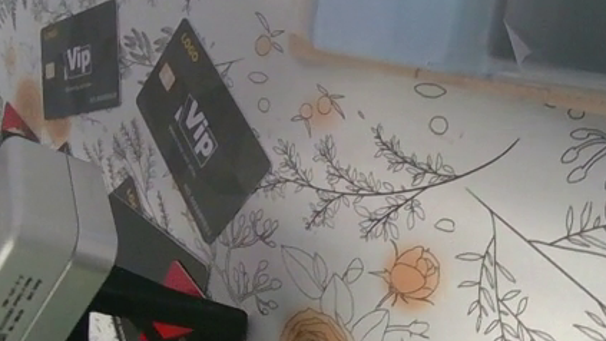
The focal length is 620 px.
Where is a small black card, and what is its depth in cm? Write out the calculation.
Position in the image: (78, 59)
Edges: (77, 13), (83, 113)
Span in pixels = sqrt((83 - 77)**2 + (113 - 13)**2) = 100 px
True span ~ 5.4 cm
Depth = focal length * true span / span in pixels = 620 * 5.4 / 100 = 33.5 cm
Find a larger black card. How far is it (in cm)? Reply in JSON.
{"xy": [205, 129], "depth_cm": 26.2}
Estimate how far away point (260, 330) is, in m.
0.245
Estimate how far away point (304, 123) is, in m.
0.225
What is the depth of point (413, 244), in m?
0.196
